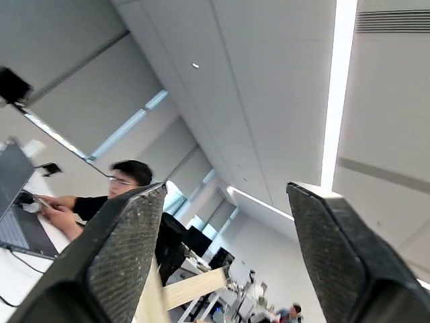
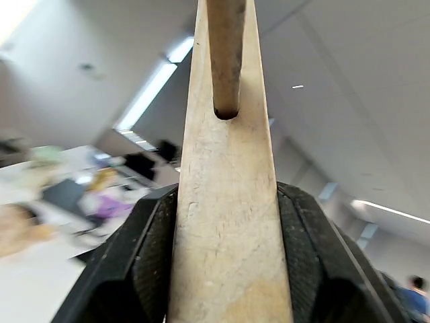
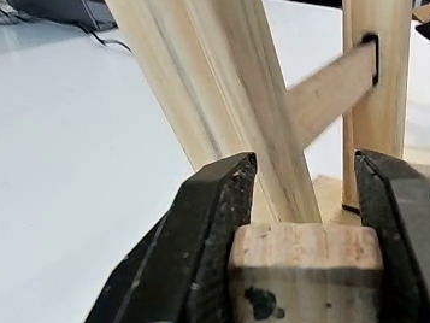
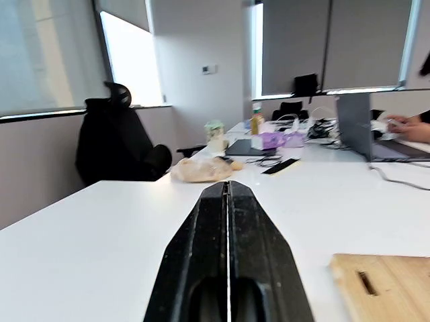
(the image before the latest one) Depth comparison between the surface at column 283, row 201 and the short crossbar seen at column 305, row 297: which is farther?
the surface at column 283, row 201

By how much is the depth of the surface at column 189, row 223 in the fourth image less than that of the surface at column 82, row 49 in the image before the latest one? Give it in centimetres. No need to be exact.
58 cm

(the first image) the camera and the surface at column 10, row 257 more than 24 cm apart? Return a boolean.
true

